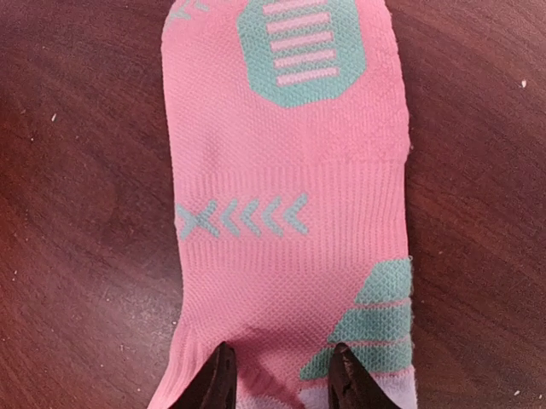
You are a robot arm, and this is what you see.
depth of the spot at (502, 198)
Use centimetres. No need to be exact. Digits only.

10

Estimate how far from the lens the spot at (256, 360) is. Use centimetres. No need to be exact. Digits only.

9

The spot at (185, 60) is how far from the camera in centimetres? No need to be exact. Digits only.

10

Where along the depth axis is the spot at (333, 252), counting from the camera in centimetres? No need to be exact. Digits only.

9

